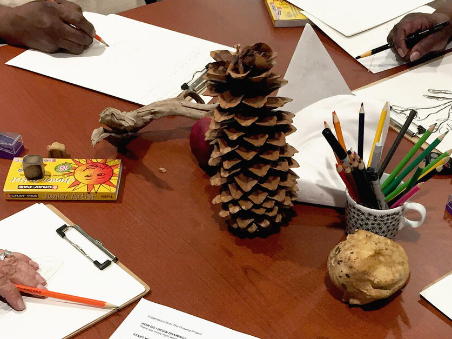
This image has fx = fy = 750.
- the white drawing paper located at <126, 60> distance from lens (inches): 54.5
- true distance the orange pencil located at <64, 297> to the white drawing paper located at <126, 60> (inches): 21.6
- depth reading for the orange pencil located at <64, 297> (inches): 38.5
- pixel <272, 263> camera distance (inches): 41.2
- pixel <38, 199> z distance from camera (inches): 43.7
